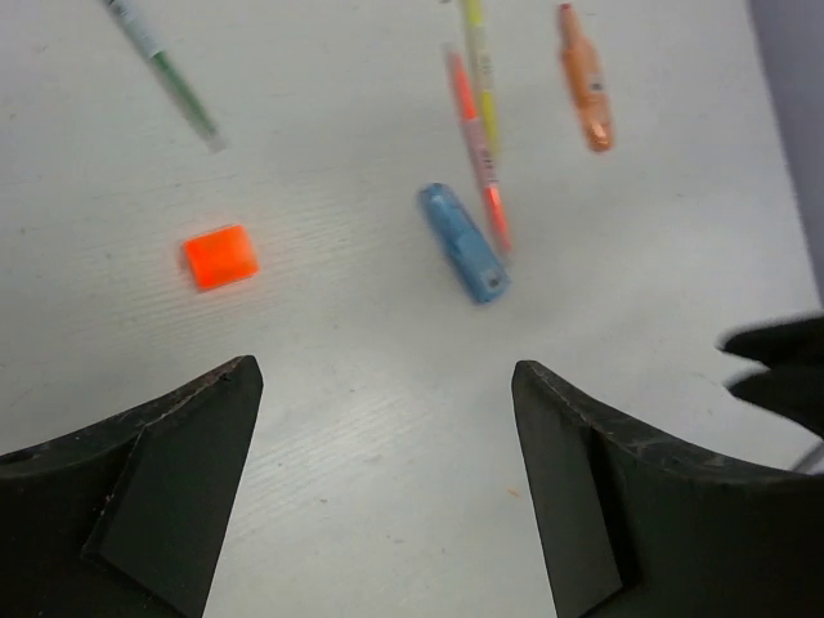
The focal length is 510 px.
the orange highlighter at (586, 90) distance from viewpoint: 16 in.
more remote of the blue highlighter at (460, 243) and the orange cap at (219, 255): The blue highlighter.
